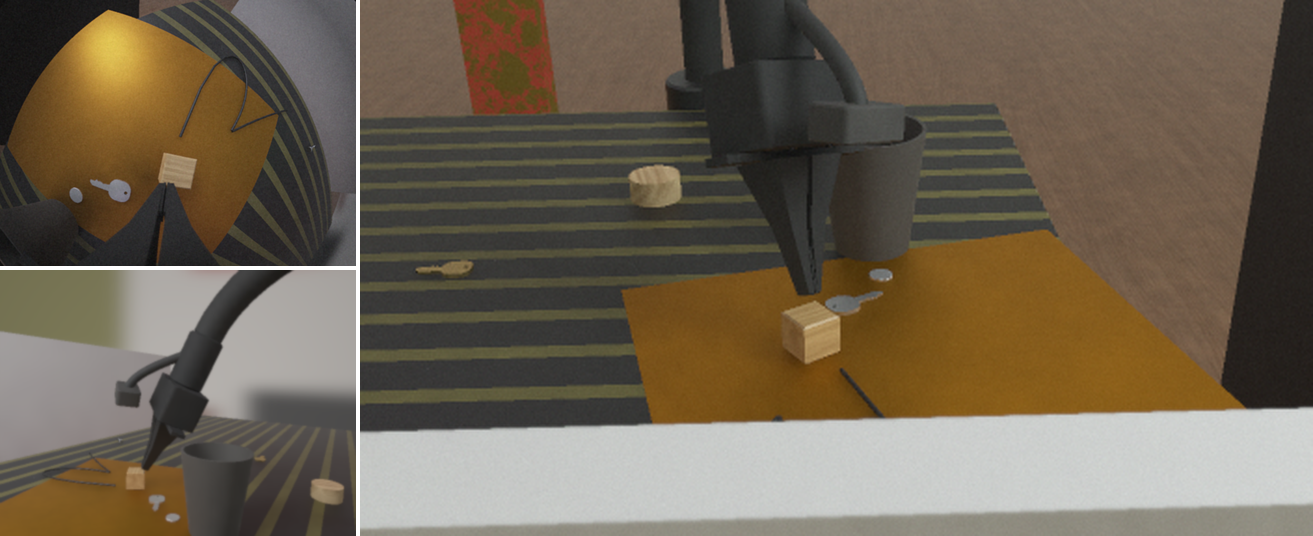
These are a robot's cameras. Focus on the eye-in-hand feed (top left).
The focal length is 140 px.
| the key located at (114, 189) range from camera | 12 cm |
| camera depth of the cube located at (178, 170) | 11 cm |
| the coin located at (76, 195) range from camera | 11 cm |
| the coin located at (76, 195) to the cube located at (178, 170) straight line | 12 cm |
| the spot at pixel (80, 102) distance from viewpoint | 13 cm |
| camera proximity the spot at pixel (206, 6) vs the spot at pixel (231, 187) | the spot at pixel (231, 187) |
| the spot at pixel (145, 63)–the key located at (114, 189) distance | 15 cm |
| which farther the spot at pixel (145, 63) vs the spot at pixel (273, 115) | the spot at pixel (273, 115) |
